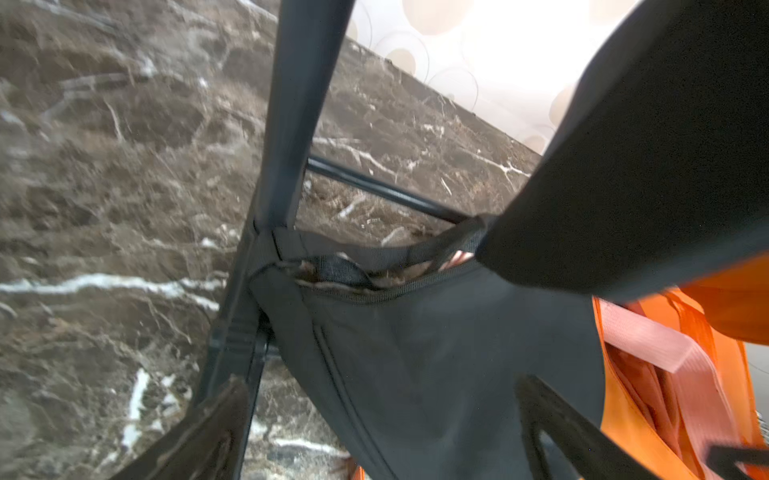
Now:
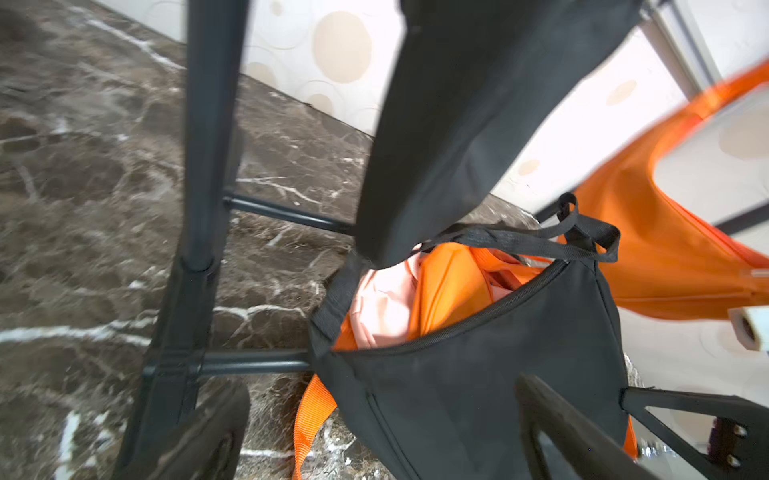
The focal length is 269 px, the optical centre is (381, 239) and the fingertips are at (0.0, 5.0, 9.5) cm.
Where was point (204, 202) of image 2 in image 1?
[284, 162]
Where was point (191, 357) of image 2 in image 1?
[257, 335]
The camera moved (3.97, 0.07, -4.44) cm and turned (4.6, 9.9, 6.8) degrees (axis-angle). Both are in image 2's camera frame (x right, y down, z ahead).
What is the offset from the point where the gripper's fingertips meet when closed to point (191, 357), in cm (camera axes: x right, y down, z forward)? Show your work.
Match in image 1: (257, 335)
Lens distortion: small
With the camera's turn undone = (257, 335) rotated by (-4.6, -9.9, -6.8) degrees = (205, 391)
Shift in y = 391 - 357 = 34 px
Pixels from centre = 391 - 239 = 152 px
Depth = (focal length · move down - pixels from centre · move ahead) / shift = (269 · 0.07 - 152 · (-4.44)) / 34 = (18.83 - (-674.88)) / 34 = 693.71 / 34 = 20.4 cm
Right of the camera ≈ -14.4 cm
Down from the camera ≈ 8.4 cm
From the fingertips = (right, down, depth) - fingertips = (-14.4, 8.4, 20.4) - (0.0, 5.0, 9.5) = (-14.4, 3.4, 10.9) cm
Between the fingers? no
